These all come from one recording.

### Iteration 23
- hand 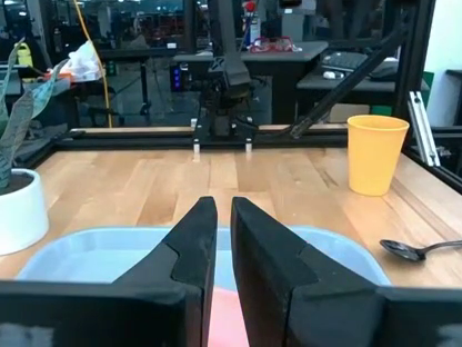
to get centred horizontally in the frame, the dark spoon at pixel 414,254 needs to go left.
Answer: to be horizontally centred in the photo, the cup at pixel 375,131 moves left.
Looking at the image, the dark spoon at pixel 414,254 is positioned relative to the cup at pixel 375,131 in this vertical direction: down.

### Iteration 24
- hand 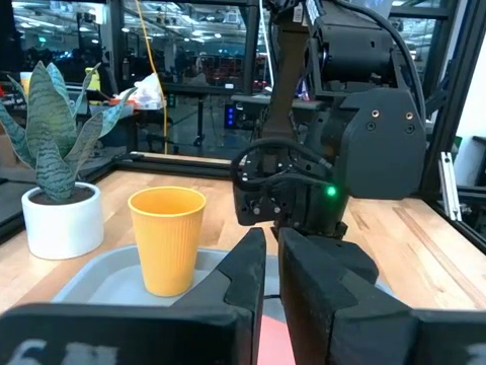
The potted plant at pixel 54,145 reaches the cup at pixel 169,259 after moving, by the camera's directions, 0.149 m right, 0.125 m down and 0.045 m back.
